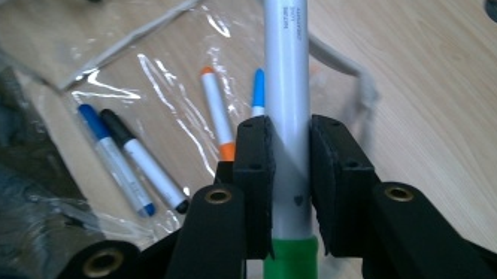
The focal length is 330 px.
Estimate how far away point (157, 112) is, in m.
0.343
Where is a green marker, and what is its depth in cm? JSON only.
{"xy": [290, 272], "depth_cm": 9.4}
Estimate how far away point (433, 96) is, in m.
0.356
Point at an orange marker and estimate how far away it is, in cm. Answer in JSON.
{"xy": [209, 78], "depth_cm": 34.1}
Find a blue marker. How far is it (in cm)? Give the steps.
Position in the image: (111, 154)
Edges: (81, 106), (148, 216)
Apparent size = √((148 - 81)² + (216 - 106)²) = 129 px
Real size ≈ 13.2 cm
Distance = focal length × real size / apparent size = 330 × 13.2 / 129 = 33.8 cm
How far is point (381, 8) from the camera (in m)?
0.387
